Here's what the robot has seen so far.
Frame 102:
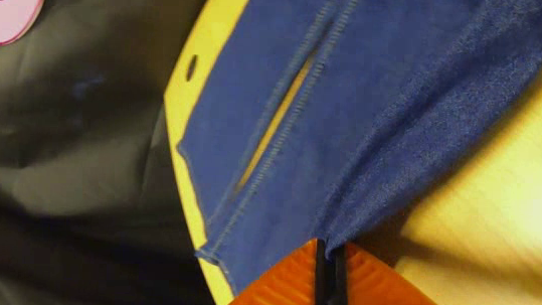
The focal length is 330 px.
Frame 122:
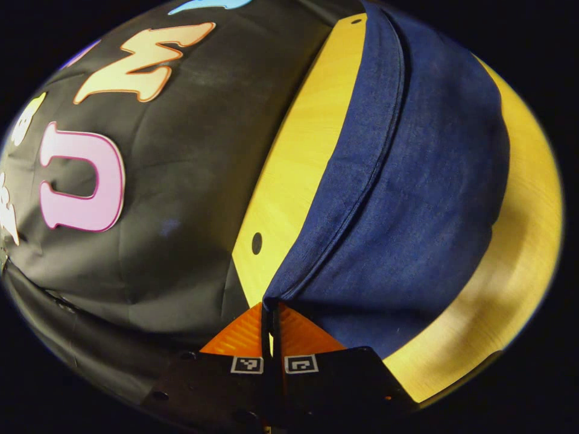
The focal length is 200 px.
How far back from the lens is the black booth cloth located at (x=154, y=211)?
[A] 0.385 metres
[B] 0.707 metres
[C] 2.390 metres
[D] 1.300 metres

A

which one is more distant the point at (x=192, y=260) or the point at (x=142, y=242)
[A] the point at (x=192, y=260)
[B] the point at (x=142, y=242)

A

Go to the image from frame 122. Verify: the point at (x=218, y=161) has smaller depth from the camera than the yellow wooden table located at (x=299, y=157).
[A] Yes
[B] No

B

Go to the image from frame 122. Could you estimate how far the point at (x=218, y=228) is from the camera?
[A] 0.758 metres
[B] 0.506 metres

B

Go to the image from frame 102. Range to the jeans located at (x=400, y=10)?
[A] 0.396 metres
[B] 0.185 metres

B

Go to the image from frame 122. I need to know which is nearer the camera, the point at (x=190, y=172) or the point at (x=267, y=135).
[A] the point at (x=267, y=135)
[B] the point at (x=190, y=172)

B

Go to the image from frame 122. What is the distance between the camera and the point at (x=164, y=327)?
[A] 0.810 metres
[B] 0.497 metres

B

